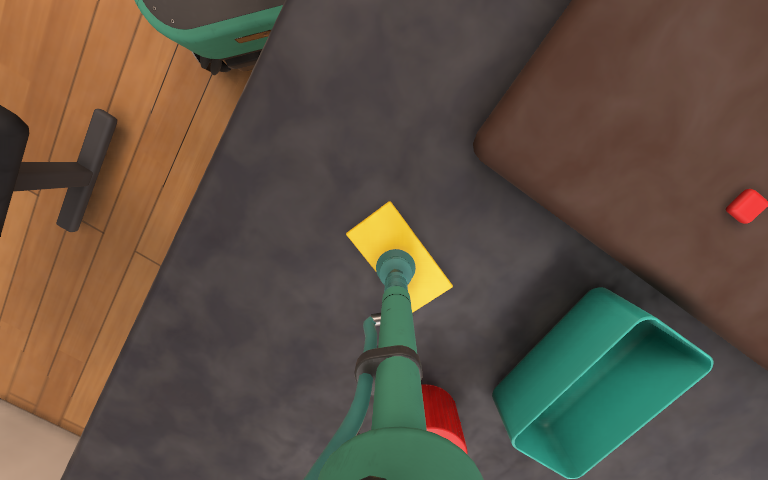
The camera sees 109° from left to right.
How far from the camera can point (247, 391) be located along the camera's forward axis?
27.2 centimetres

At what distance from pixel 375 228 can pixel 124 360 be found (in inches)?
10.95

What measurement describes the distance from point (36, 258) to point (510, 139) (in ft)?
5.363

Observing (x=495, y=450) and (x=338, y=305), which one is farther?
(x=495, y=450)

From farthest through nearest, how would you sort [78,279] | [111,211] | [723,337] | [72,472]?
[78,279] > [111,211] > [72,472] > [723,337]

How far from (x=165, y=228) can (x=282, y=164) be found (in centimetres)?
104.7

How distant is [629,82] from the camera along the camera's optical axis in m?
0.166

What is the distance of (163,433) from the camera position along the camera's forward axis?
0.954ft

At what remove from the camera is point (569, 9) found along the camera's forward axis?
0.542 feet

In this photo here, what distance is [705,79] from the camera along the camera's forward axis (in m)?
0.165

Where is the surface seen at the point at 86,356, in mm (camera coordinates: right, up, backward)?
(-1234, -483, -1151)

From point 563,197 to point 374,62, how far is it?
0.522 ft

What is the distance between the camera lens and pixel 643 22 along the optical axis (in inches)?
6.23

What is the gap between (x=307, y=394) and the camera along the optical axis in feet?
0.889

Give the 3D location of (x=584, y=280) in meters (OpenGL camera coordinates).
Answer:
(0.166, -0.034, -0.230)

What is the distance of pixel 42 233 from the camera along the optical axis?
1011 mm

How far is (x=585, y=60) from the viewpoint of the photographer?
0.164 meters

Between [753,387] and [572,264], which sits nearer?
[572,264]

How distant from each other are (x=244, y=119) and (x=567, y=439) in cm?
37.7

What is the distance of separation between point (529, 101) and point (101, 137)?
120.3 centimetres

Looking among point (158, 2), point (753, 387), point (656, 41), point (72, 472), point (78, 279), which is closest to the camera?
point (656, 41)

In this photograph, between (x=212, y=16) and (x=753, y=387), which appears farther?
(x=212, y=16)

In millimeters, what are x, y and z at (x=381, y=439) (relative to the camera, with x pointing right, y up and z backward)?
(-1, -46, -64)
